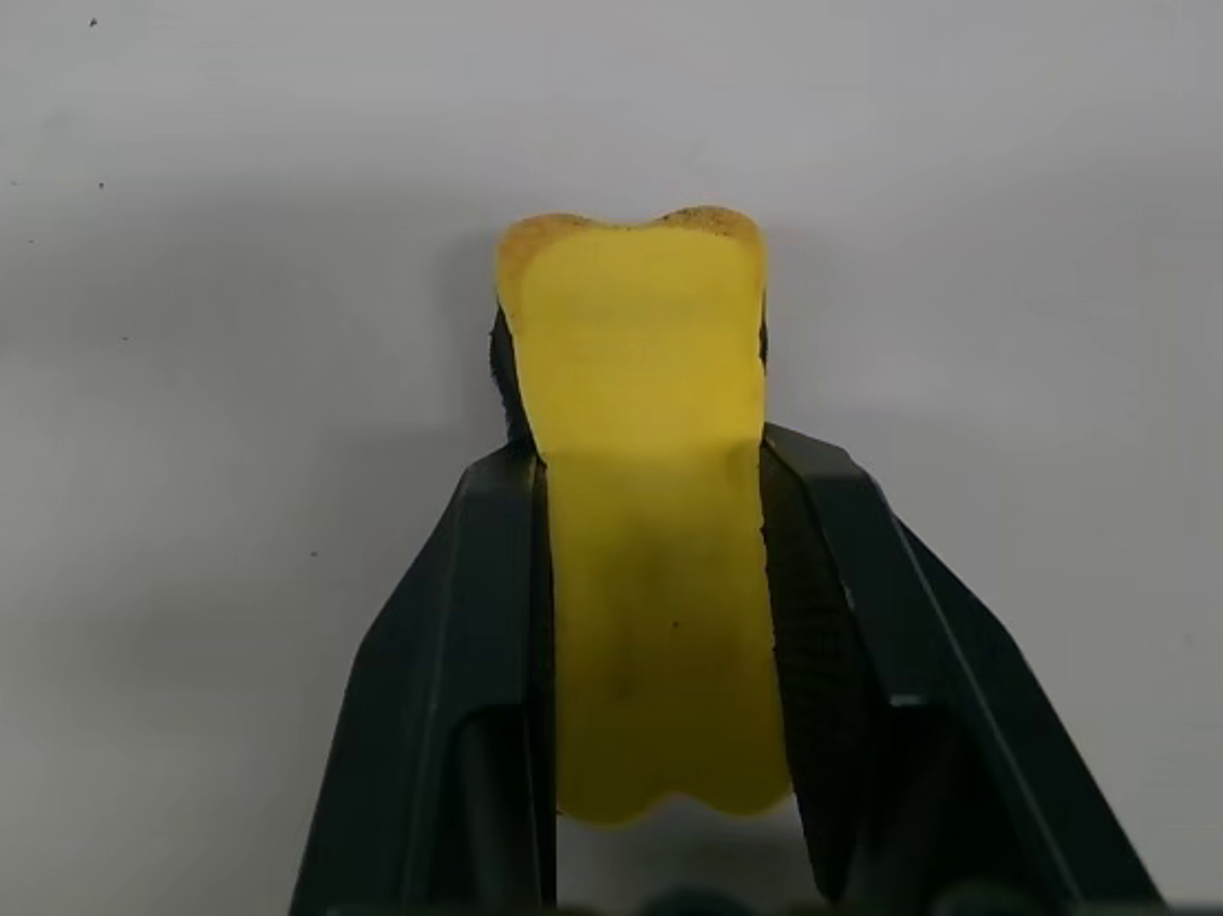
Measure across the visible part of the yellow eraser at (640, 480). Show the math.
Real size ≈ 5.9 cm
Opposite edges: (629, 226), (656, 802)
Size in the image = √((656 − 629)² + (802 − 226)²) = 577 px
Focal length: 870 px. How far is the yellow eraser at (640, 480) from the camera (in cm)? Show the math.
Depth = focal length × real size ÷ size in the image = 870 × 5.9 ÷ 577 = 8.9 cm
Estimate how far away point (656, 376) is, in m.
0.09
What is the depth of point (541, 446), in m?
0.09
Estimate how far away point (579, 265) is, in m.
0.10
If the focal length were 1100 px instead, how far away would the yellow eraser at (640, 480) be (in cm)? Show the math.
Depth = focal length × real size ÷ size in the image = 1100 × 5.9 ÷ 577 = 11.2 cm
